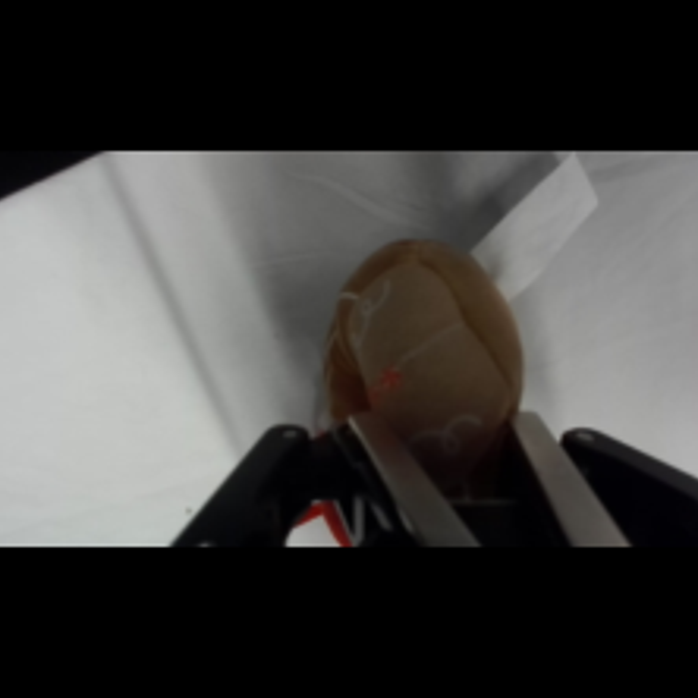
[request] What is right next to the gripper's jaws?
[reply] A brown object with faint pale and red markings is right at the gripper's jaws.
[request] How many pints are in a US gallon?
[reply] Eight pints
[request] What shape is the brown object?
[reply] It is rounded and roughly oval.
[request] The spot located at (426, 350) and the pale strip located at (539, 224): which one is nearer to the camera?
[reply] The spot located at (426, 350)
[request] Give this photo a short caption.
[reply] A robot gripper reaches toward a rounded brown object on a white surface.
